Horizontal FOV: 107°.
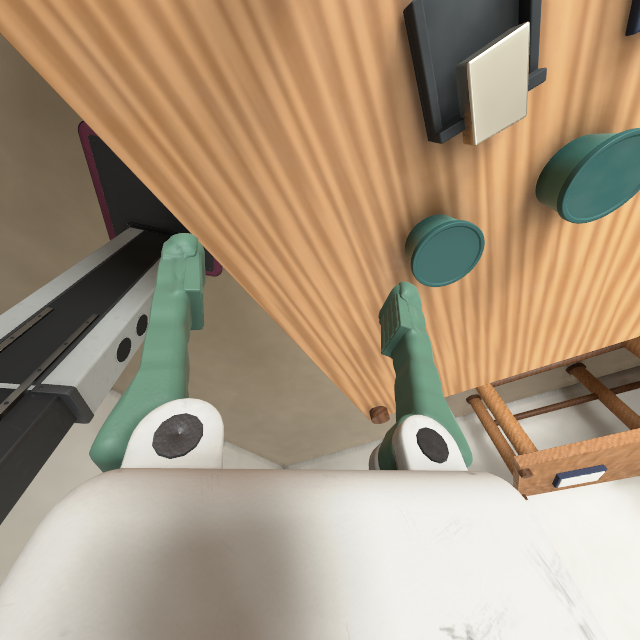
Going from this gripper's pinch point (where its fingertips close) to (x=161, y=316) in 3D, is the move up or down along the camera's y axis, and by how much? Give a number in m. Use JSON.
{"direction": "down", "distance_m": 0.020}

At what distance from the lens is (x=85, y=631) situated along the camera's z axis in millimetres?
25

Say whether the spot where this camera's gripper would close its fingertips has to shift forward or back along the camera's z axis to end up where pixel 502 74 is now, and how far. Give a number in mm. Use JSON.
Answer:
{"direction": "forward", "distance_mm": 97}

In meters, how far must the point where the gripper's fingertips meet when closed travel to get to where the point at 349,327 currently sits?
0.392

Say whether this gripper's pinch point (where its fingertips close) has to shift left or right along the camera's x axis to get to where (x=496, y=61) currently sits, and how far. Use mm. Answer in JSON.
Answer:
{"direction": "right", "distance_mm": 177}

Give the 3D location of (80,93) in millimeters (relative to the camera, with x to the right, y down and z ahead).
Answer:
(-260, -246, 257)

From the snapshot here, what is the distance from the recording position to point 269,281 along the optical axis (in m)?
0.427

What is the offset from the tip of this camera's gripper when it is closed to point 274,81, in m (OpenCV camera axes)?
(-0.041, -0.242, 0.127)

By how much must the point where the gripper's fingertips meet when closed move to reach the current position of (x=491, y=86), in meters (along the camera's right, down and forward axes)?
(0.181, -0.212, 0.102)

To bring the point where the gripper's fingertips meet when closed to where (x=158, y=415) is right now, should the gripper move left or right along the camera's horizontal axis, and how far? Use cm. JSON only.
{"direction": "left", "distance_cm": 2.6}

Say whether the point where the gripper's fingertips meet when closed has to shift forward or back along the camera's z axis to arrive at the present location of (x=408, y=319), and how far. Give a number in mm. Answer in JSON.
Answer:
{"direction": "back", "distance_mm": 20}

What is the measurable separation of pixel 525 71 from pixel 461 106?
0.054 meters

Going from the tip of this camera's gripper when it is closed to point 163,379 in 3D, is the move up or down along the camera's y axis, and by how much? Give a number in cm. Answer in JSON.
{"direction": "down", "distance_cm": 3.7}

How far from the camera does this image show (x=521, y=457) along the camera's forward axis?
1261 millimetres

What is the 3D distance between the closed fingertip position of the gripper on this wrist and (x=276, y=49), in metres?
0.285

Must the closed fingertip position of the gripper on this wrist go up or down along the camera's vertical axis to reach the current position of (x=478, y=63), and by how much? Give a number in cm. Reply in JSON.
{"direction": "up", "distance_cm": 22.2}

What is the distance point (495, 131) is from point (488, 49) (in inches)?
2.76

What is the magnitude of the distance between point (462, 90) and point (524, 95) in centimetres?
6.2

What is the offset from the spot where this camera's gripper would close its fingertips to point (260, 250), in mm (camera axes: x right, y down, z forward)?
(-88, -92, 254)

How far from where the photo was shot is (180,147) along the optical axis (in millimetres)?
293
